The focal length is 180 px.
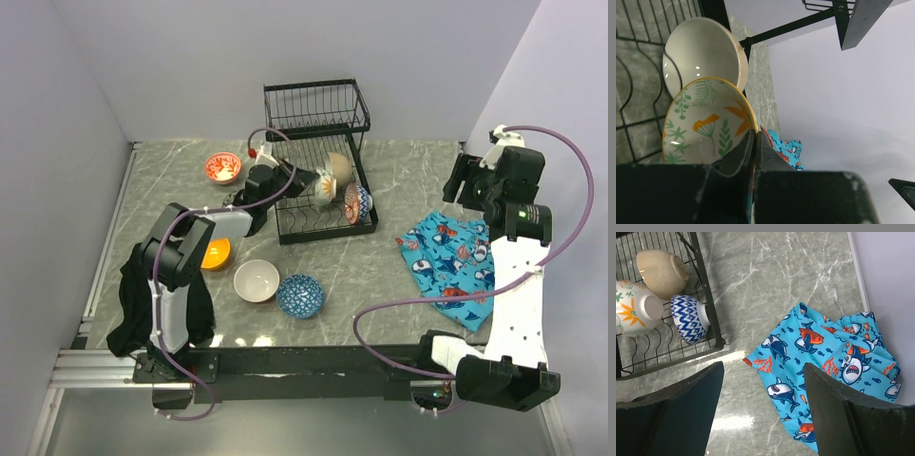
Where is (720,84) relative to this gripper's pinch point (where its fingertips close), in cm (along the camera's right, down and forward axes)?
(-3.4, -4.3, 1.6)

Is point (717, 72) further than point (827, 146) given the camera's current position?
No

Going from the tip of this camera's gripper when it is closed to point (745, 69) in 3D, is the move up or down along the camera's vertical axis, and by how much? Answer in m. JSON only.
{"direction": "up", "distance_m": 0.074}

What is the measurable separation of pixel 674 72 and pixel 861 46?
0.584m

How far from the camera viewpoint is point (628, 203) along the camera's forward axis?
0.030m

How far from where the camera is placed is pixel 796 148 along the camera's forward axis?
61.9cm

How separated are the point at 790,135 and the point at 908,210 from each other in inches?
17.28

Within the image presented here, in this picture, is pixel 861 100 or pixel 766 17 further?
pixel 861 100

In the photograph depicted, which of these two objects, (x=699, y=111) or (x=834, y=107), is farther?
(x=834, y=107)

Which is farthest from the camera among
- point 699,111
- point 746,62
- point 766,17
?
point 766,17

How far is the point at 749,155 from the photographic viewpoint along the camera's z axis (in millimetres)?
93

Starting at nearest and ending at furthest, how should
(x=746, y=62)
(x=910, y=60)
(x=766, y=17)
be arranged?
(x=746, y=62) < (x=766, y=17) < (x=910, y=60)

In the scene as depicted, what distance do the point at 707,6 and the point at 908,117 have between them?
2.068 feet

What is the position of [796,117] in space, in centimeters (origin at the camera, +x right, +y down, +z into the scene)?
(11.8, 1.7, 68.9)

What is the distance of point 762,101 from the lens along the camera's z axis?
0.560 meters

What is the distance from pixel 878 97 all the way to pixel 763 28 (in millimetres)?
430

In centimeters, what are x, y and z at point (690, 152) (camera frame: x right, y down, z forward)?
(-7.6, 4.0, 18.7)

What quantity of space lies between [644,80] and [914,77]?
27.18 inches

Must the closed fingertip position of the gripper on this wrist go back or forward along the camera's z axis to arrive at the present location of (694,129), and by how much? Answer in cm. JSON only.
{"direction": "forward", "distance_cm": 4.1}

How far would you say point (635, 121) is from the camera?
20.8cm

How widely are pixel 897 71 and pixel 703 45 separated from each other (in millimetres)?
593

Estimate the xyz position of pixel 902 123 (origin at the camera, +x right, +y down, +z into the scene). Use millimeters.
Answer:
(433, 34, 568)

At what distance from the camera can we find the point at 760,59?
60.2 cm

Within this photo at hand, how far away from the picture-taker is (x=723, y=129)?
7.25 inches

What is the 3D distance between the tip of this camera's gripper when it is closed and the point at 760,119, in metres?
0.383

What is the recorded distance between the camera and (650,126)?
22.0 centimetres

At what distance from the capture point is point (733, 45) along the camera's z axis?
21.0 centimetres
